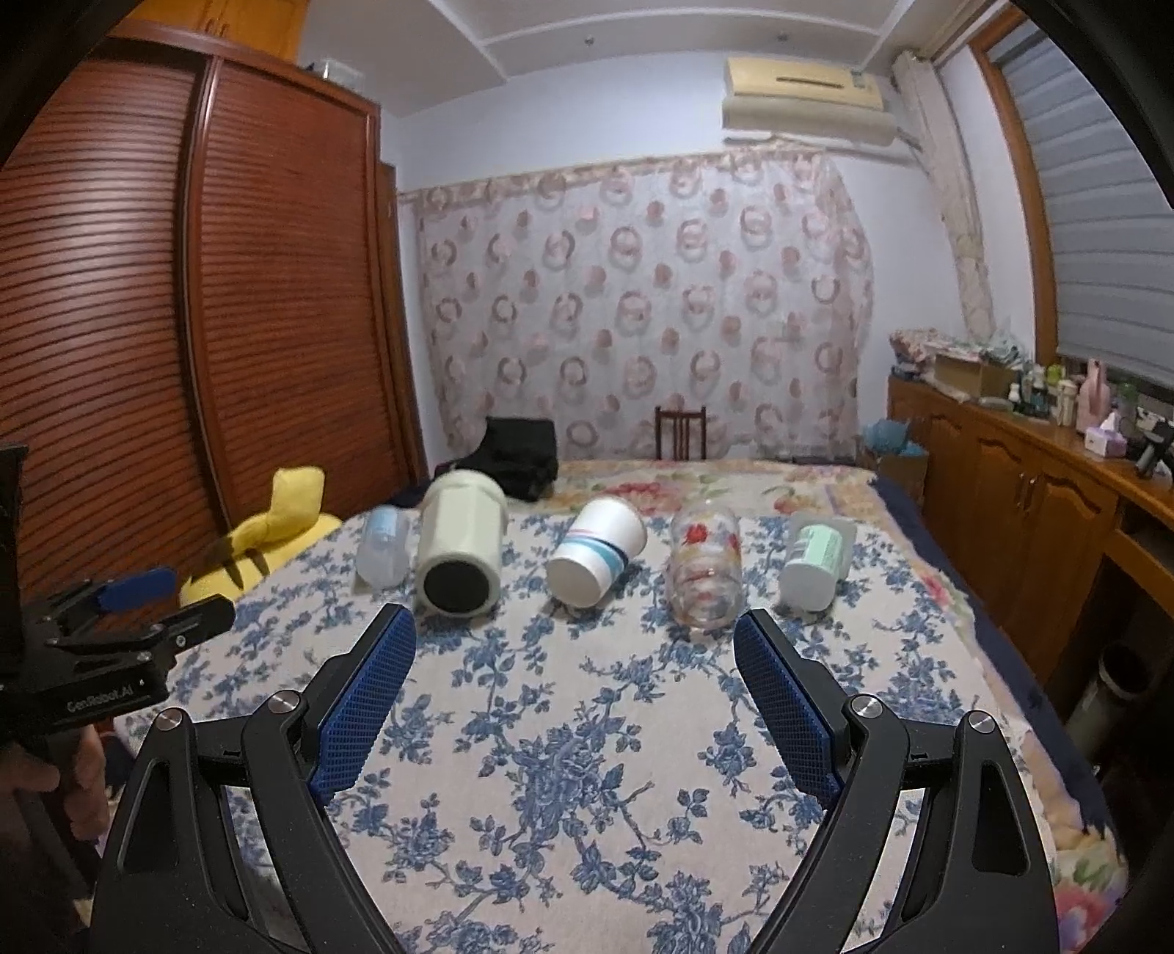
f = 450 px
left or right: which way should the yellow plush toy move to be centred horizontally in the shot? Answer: right
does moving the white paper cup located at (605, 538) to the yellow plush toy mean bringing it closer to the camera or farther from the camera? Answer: farther
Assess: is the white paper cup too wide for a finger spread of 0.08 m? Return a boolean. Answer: False
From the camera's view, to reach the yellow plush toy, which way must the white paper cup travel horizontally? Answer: left
